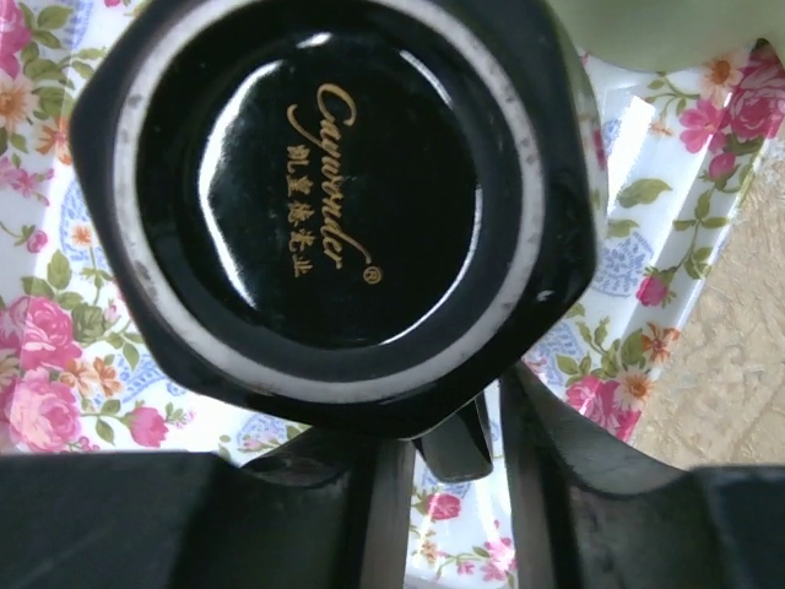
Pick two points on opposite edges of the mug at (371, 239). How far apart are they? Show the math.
True size ≈ 6.5 cm
Opposite edges: (101, 239), (600, 239)
Apparent size = 600 - 101 = 499 px
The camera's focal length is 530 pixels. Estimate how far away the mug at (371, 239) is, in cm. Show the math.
Distance from the camera = focal length * true size / apparent size = 530 * 6.5 / 499 = 6.9 cm
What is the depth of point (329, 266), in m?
0.072
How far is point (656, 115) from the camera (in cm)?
16.3
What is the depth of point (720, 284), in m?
0.180
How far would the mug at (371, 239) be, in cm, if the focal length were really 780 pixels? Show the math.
Distance from the camera = focal length * true size / apparent size = 780 * 6.5 / 499 = 10.2 cm
